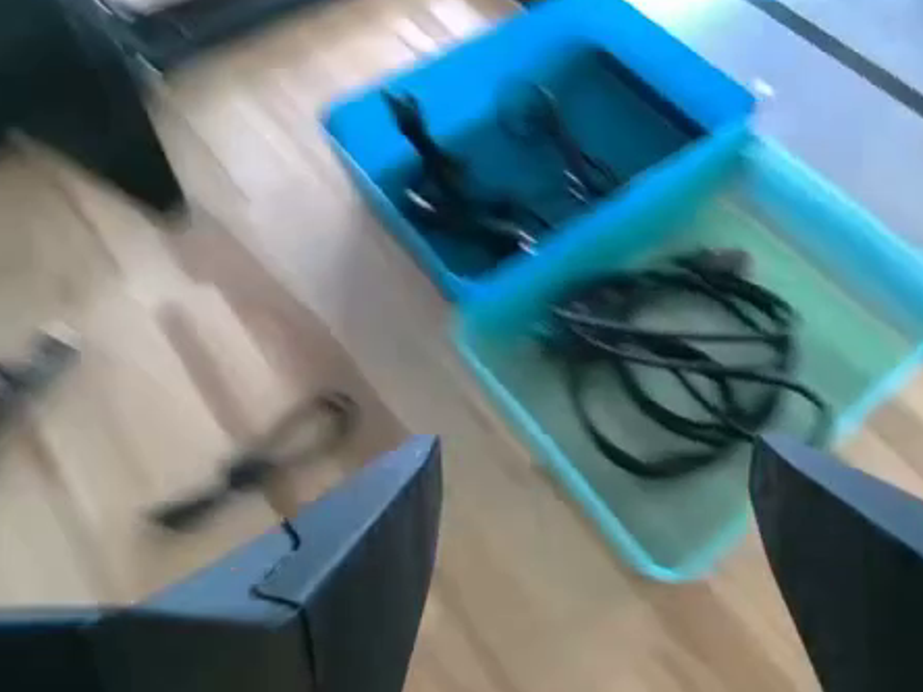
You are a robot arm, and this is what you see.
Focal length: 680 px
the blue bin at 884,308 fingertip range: 40.4 centimetres
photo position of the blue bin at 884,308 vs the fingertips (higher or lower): higher
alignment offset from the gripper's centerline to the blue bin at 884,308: right by 21.6 centimetres, down by 8.0 centimetres
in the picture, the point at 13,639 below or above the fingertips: below
